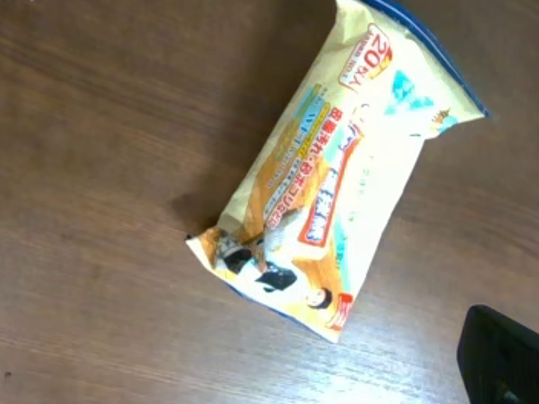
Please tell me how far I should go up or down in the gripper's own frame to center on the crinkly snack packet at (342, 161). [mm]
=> Move the gripper 70 mm down.
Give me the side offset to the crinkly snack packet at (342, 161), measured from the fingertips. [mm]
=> It comes to 79 mm right.
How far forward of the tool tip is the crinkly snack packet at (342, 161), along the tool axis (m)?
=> 0.218 m in the pointing direction.
